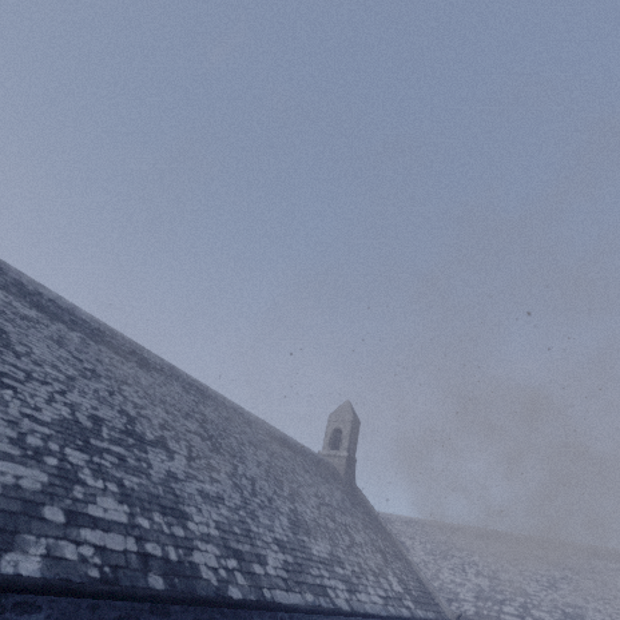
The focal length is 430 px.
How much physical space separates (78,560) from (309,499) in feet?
37.0

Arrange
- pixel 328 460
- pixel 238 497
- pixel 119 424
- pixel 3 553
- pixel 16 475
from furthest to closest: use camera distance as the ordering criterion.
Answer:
pixel 328 460, pixel 238 497, pixel 119 424, pixel 16 475, pixel 3 553

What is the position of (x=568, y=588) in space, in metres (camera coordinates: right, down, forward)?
(16.16, 17.60, 26.08)

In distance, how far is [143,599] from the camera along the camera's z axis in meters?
6.00

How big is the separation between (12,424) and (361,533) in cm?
1517

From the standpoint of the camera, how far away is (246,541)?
958 centimetres

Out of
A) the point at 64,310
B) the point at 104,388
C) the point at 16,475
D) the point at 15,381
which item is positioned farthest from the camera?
the point at 64,310

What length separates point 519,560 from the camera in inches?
1146

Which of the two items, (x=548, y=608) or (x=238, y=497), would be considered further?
(x=548, y=608)

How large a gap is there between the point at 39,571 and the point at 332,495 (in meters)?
15.2

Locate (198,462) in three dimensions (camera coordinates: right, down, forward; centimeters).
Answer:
(-298, 412, 1086)

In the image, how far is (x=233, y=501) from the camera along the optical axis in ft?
34.8

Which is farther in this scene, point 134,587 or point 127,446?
point 127,446

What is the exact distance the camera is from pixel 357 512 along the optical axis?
19.8 m

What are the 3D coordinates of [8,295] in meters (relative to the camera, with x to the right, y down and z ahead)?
(-7.58, -0.30, 10.41)

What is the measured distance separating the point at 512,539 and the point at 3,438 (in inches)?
1398

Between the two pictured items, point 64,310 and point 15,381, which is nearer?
point 15,381

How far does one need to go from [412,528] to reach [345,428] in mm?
15972

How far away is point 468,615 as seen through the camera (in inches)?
985

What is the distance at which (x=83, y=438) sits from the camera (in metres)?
7.89

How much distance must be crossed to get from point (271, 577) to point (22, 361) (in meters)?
7.25

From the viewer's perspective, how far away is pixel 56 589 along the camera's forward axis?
500 cm

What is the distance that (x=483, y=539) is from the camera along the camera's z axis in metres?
31.9
